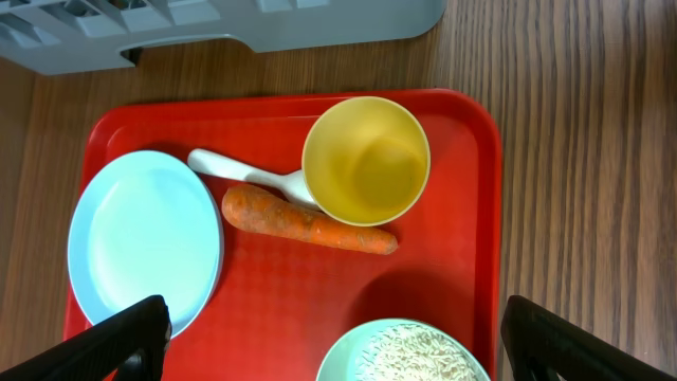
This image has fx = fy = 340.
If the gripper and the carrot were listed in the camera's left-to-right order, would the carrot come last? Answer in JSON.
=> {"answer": "no"}
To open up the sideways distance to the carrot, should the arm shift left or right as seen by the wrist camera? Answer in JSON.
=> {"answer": "right"}
